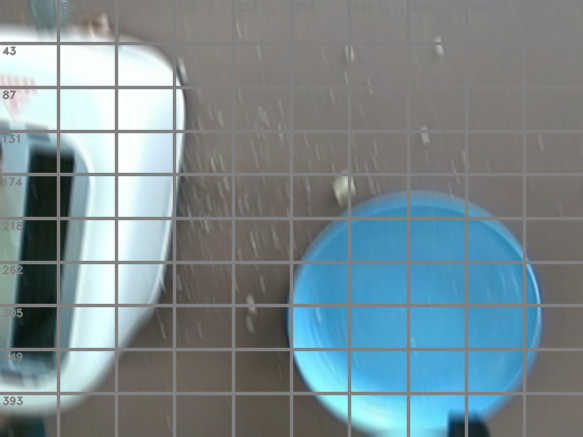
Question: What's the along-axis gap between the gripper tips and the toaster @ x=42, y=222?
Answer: 9.8 inches

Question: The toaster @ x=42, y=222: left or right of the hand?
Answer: left

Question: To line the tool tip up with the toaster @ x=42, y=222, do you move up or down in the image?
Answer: up

